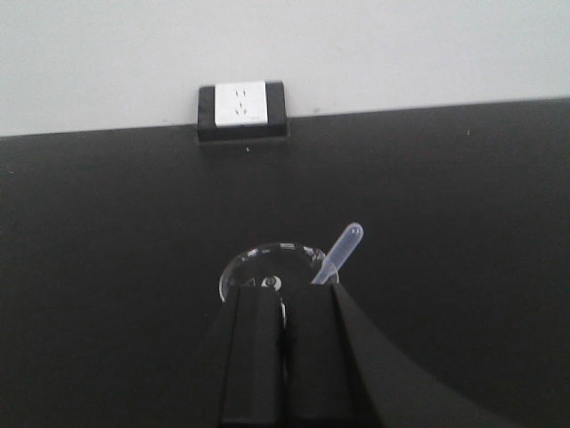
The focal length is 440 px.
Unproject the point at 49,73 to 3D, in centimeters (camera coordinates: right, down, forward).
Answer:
(-39.0, -21.0, 73.6)

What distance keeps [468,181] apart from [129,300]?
1.389ft

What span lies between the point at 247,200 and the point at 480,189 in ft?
0.94

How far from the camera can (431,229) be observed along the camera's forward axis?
0.48m

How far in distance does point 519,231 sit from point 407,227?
11.3 centimetres

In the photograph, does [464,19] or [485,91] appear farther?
[485,91]

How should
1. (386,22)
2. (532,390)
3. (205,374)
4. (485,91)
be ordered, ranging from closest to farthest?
1. (205,374)
2. (532,390)
3. (386,22)
4. (485,91)

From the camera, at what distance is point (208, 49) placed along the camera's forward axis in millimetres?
728

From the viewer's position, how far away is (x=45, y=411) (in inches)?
12.51

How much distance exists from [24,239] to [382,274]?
0.40m

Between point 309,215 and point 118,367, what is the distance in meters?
0.26

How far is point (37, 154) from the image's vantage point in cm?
71.6

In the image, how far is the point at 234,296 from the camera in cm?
10.7

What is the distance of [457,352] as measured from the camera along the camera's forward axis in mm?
338

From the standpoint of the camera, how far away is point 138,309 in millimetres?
401

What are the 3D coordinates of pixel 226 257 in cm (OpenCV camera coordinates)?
(-6.0, 6.0, 45.7)

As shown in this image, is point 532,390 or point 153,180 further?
point 153,180

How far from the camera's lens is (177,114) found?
30.92 inches

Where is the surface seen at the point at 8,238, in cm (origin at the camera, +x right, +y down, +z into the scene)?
(-32.0, 4.5, 51.4)

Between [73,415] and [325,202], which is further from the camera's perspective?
[325,202]

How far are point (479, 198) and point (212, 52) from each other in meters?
0.47

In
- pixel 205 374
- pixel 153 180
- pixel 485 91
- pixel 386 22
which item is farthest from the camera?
pixel 485 91

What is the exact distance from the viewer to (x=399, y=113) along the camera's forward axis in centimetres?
77.4
